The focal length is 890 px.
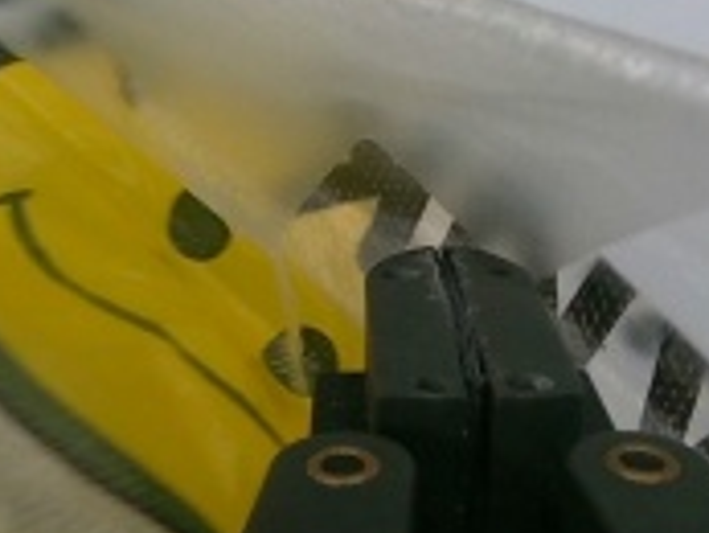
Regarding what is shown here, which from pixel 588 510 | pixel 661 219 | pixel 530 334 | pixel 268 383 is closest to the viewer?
pixel 588 510

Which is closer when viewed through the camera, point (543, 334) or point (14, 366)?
point (543, 334)

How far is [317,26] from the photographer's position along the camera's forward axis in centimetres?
17.3

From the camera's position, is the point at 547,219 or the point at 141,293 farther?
the point at 547,219

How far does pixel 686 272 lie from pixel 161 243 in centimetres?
8.7

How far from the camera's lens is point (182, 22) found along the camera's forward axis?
0.179 metres

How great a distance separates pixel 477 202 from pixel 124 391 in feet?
0.250

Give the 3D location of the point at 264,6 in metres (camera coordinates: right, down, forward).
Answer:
(-0.017, -0.050, 0.175)

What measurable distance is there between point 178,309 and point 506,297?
0.057 meters

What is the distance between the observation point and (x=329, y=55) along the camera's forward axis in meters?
0.173

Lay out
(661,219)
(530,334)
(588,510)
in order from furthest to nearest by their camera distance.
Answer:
(661,219)
(530,334)
(588,510)

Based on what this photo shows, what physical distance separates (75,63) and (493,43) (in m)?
0.083

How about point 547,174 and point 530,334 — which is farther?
point 547,174

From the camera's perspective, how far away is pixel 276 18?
0.174 metres

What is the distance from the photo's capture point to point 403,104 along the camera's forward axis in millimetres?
171

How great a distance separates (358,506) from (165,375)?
6.4 cm

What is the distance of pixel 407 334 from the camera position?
88 millimetres

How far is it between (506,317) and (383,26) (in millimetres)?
96

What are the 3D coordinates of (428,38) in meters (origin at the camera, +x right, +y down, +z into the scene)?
(0.014, -0.043, 0.170)

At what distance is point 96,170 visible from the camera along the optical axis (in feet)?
0.513

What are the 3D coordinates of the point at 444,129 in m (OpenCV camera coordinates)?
(0.017, -0.026, 0.170)

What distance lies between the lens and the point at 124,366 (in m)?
0.126

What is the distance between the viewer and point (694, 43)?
168mm
